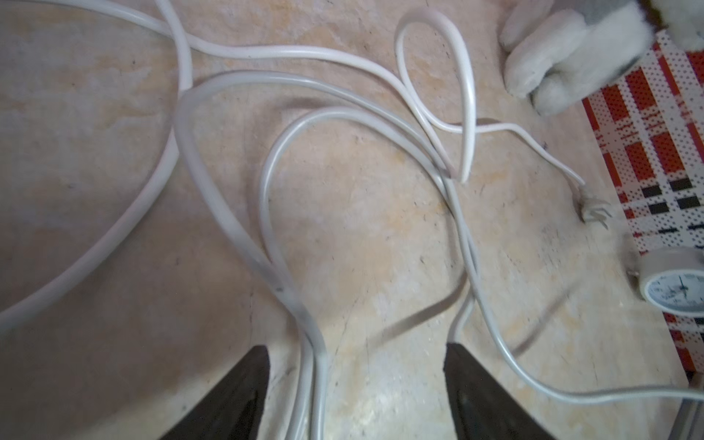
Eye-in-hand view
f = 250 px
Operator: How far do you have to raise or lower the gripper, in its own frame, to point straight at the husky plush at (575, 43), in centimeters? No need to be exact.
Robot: up by 13
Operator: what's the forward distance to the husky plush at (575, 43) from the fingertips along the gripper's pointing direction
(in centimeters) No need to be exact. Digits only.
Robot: 28
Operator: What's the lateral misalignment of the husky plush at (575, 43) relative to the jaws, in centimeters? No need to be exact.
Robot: right by 26
